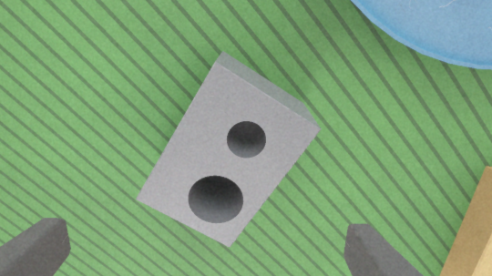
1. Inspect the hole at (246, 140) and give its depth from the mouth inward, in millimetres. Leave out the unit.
21
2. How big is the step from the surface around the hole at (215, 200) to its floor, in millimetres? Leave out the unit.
39
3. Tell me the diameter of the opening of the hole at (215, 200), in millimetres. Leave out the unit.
24
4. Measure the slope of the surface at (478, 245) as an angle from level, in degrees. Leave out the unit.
90
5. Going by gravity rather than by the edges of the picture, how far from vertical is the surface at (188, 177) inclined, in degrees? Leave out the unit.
90
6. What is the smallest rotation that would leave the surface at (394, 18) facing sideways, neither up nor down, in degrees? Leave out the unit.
59
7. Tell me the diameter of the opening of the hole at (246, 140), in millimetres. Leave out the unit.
16
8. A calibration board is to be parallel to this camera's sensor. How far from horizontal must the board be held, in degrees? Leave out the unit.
20
